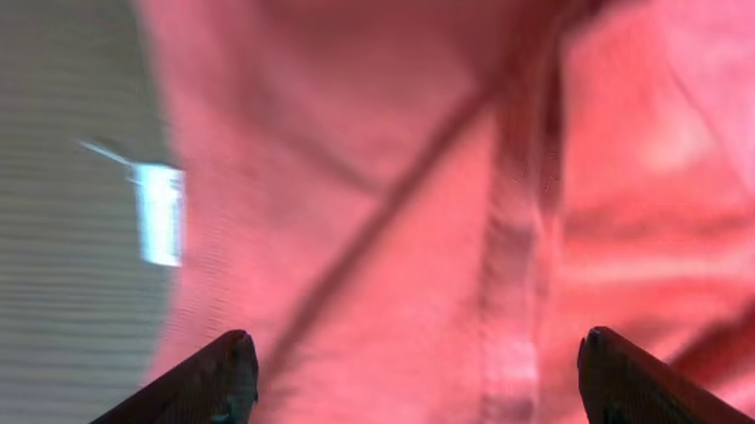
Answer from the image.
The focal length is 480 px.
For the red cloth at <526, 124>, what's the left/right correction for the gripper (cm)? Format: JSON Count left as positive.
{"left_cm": -3.5}
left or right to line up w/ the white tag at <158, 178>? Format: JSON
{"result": "left"}
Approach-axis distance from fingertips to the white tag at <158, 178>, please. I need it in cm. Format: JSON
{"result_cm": 5.9}
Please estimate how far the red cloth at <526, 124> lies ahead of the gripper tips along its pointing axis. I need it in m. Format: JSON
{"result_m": 0.076}
